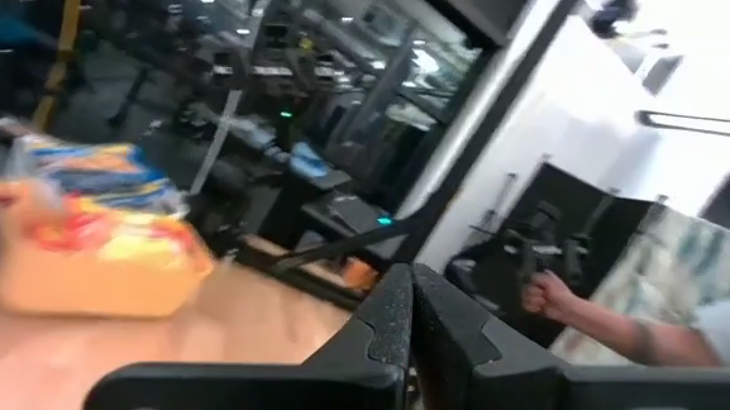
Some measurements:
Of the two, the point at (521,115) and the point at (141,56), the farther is the point at (521,115).
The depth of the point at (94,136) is 10.2 ft.
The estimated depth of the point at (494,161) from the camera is 11.9 ft.
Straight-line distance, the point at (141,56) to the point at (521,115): 10.0 ft.
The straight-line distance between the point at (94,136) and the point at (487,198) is 10.7 ft.
